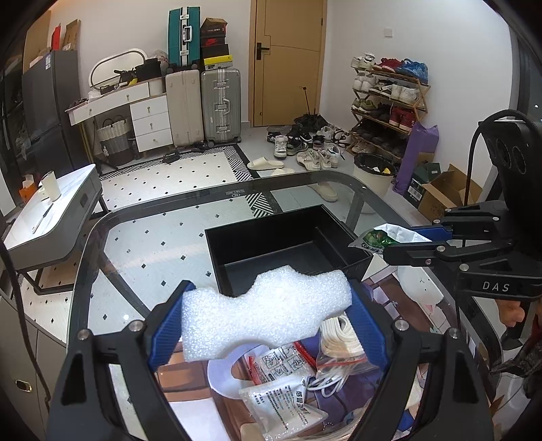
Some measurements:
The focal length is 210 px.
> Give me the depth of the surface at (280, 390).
Approximately 145 mm.
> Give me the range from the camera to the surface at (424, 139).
1007 mm.
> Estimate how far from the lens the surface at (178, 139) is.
Approximately 1617 mm.
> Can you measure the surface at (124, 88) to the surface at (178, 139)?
About 718 mm, straight-line.
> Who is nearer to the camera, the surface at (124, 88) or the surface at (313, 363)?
The surface at (313, 363) is in front.
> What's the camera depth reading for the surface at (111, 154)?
1480 mm from the camera.
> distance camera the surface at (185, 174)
1377 mm or so.
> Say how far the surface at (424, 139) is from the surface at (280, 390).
1509 mm or so.
